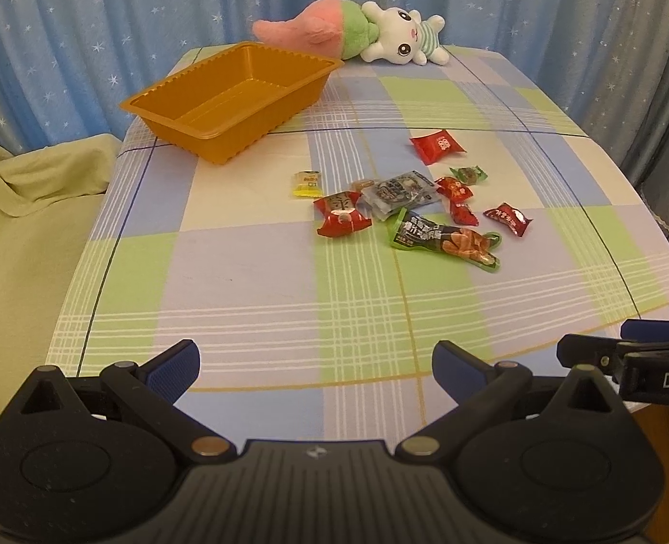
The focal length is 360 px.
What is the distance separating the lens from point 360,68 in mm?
597

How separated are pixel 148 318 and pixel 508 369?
0.30 metres

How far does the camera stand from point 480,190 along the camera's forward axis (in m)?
0.41

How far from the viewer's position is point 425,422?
254 mm

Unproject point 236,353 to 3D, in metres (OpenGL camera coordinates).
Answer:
(-0.080, -0.068, -0.282)

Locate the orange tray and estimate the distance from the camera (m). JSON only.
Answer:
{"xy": [234, 95], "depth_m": 0.520}

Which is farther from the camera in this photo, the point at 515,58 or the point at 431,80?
the point at 515,58

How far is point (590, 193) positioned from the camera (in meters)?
0.42

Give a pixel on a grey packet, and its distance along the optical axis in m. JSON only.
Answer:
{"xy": [401, 193], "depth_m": 0.368}

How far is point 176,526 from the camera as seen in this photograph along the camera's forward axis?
1.54 inches

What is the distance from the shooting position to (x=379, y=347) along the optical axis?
11.44 inches

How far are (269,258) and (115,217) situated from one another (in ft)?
0.67

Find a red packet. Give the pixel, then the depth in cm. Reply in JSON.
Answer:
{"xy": [340, 214], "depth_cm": 33.6}

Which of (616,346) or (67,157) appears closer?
(616,346)

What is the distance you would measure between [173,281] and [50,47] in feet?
3.19

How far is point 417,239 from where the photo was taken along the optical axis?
0.34 m

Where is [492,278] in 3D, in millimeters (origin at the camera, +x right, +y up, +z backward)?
(158, -8, -333)

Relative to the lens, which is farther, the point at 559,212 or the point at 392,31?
the point at 392,31

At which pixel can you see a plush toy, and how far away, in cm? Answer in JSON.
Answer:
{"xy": [364, 35], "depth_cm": 55.5}

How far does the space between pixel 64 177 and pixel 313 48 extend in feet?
2.62

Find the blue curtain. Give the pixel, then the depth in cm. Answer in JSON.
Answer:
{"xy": [84, 24], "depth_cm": 57.2}

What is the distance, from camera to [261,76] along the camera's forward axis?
542mm

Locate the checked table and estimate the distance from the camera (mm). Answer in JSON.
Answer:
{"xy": [239, 279], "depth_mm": 325}
